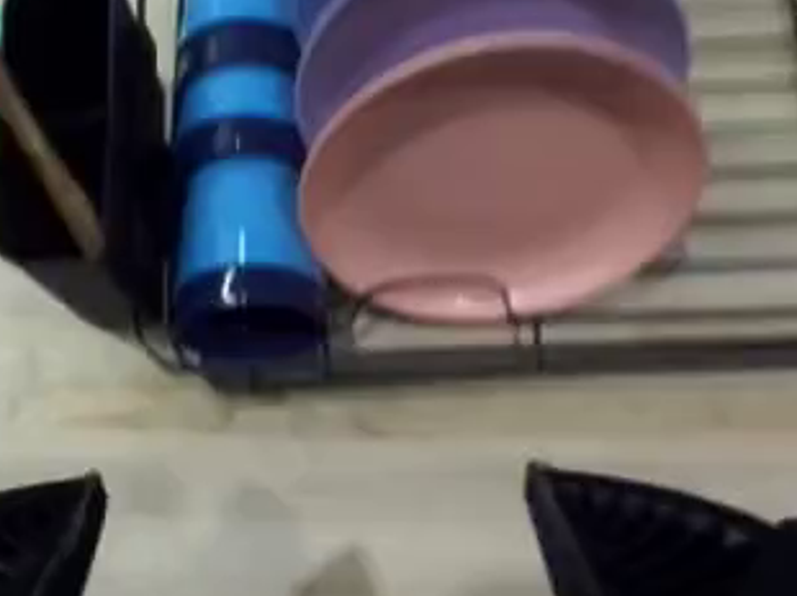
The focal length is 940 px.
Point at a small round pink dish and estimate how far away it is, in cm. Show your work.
Location: (505, 175)
Endpoints: (304, 178), (705, 178)
Size in the image = 705 − 304 = 401 px
Real size ≈ 17.2 cm
Depth = focal length × real size / size in the image = 940 × 17.2 / 401 = 40.3 cm
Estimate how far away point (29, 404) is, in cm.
51.6
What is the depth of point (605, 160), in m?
0.418
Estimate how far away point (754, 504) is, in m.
0.473
